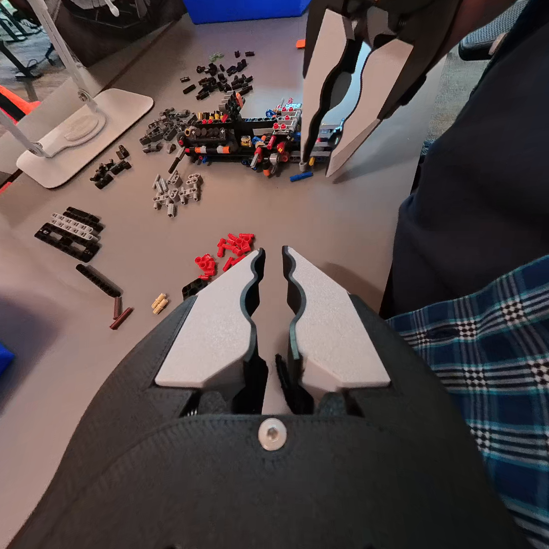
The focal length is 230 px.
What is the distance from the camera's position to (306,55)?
0.183m

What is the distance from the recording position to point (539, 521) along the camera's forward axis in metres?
0.073

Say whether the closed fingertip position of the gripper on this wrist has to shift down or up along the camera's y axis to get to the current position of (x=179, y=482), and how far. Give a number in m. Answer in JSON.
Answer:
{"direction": "down", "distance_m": 0.054}

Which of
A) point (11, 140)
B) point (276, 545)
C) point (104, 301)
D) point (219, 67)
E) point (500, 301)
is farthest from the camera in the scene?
point (11, 140)

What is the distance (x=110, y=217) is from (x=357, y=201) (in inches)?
11.71

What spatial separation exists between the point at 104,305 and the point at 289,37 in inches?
20.20

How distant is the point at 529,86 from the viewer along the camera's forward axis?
0.397 feet

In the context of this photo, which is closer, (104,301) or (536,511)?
(536,511)

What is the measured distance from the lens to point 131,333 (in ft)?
0.701

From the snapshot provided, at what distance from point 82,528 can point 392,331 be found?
0.281ft

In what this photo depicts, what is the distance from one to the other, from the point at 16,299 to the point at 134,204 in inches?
6.63

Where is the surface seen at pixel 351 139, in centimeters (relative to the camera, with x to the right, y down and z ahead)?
(6.4, -11.2, 19.2)

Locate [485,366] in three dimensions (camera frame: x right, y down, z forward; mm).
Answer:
(93, 40, 102)

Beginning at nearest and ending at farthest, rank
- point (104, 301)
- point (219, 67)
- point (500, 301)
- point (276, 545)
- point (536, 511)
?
point (276, 545), point (536, 511), point (500, 301), point (104, 301), point (219, 67)

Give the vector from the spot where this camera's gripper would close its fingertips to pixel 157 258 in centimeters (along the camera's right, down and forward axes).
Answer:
(-12.6, -0.2, 9.5)

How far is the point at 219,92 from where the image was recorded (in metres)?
0.369

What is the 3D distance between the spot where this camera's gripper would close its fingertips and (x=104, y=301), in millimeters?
199

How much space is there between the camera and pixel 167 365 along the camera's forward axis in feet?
0.221

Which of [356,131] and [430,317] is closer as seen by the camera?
[430,317]

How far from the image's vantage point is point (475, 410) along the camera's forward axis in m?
0.099

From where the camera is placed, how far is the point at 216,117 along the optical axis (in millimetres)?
285

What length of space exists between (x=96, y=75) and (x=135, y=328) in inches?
24.55

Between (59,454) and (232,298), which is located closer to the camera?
(232,298)

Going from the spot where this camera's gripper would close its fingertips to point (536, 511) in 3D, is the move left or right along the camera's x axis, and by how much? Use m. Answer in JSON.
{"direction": "right", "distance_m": 0.085}

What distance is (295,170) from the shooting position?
0.262 m

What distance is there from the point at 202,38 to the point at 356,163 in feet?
1.630

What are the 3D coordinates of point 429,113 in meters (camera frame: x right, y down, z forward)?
(0.172, -0.179, 0.257)
